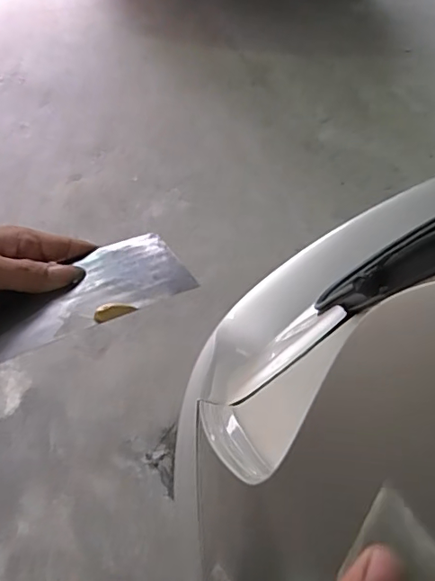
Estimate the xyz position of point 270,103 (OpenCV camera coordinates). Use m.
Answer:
(0.257, -0.907, 2.316)

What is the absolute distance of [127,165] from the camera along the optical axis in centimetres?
214.4

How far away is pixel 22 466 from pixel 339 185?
58.75 inches

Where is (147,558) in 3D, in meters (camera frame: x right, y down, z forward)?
(-0.157, 0.604, 1.304)

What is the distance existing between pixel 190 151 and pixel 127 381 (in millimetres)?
1126

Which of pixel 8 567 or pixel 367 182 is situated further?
pixel 367 182

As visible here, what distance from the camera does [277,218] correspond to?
1.98 metres

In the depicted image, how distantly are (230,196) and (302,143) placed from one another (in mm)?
489

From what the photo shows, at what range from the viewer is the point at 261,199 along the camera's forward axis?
2.02 meters

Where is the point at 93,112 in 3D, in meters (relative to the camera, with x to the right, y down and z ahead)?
(-0.586, -0.850, 2.317)

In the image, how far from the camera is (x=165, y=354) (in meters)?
1.53

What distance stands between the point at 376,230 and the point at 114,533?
943 millimetres

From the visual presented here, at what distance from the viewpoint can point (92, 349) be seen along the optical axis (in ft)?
5.12

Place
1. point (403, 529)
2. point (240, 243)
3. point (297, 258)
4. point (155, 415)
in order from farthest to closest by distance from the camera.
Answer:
point (240, 243), point (155, 415), point (297, 258), point (403, 529)

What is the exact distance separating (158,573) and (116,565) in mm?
98

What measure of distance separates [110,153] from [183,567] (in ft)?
5.16

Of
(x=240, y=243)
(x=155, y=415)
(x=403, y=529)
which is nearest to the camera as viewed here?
(x=403, y=529)

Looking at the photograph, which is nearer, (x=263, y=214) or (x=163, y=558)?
(x=163, y=558)

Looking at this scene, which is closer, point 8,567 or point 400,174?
point 8,567

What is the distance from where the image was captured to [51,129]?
210.9cm

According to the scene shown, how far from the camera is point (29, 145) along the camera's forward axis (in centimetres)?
204.1

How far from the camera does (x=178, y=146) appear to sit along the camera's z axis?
2220mm

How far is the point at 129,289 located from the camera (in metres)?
0.36
